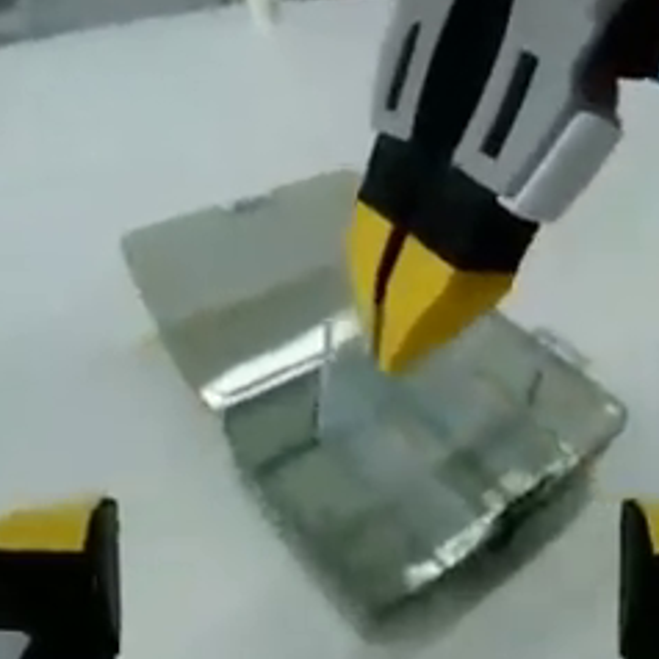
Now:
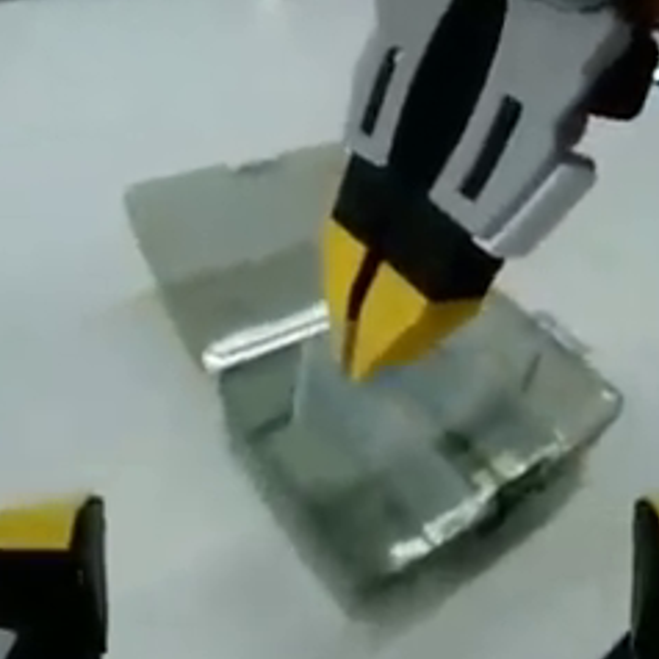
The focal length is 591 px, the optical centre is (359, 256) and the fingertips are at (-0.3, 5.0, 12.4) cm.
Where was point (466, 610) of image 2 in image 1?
[480, 629]
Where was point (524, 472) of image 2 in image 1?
[531, 488]
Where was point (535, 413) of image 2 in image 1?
[541, 428]
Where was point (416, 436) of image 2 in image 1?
[421, 460]
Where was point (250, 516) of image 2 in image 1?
[259, 547]
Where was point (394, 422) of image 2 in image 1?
[398, 449]
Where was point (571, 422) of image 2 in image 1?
[577, 434]
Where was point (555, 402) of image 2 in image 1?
[560, 416]
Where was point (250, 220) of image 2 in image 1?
[247, 257]
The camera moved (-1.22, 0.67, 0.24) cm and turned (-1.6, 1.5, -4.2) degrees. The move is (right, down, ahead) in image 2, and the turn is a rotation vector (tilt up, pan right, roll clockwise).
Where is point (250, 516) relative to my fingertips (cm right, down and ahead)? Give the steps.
Match in image 1: (259, 547)
Lens distortion: too large to triangulate
Depth by eye ≈ 24.2 cm
Right of the camera ≈ -4.8 cm
Down from the camera ≈ 11.6 cm
Offset = (right, down, depth) - fingertips = (-4.8, 11.6, 24.2) - (-0.3, 5.0, 12.4) = (-4.5, 6.6, 11.8) cm
If I closed now, would that point be between the fingertips? no
